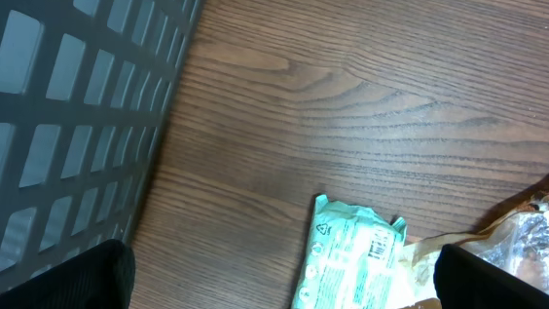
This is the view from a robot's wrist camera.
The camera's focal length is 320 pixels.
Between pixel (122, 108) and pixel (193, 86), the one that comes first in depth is pixel (122, 108).
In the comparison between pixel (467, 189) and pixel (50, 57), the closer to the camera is pixel (50, 57).
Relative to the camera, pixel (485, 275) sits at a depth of 7.4 centimeters.
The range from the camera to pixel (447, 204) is 27.3 centimeters.
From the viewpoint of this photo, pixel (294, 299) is 26.5 centimeters away.
